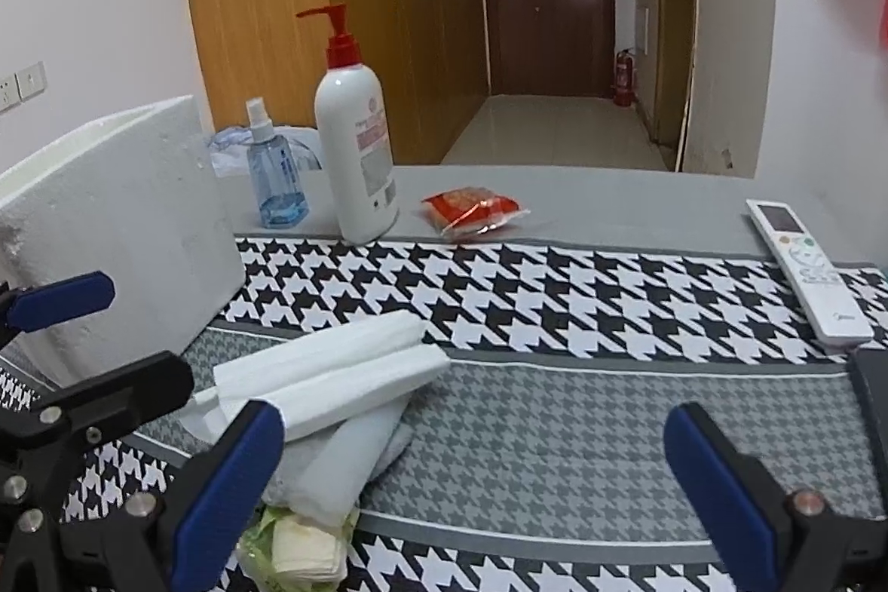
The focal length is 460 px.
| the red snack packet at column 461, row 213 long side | 73 millimetres |
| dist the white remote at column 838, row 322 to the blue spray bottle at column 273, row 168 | 477 millimetres |
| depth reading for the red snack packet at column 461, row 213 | 371 millimetres |
